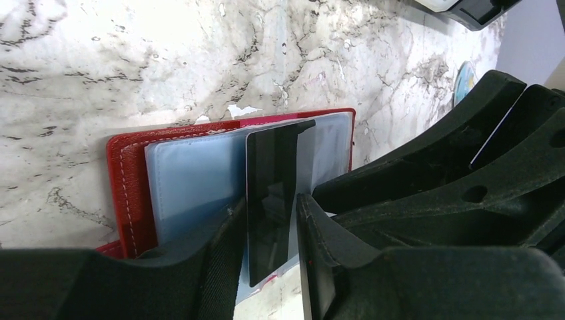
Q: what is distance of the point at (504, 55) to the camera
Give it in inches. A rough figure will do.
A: Somewhere near 22 inches.
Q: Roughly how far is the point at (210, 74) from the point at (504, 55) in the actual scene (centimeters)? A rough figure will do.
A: About 66 centimeters apart.
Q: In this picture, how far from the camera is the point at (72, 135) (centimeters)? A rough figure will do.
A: It's 9 centimeters away.
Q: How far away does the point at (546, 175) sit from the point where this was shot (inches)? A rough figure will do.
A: The camera is 4 inches from the point at (546, 175).
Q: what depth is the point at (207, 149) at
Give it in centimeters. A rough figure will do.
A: That's 12 centimeters.
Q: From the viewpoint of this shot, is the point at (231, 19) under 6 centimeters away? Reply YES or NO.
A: NO.
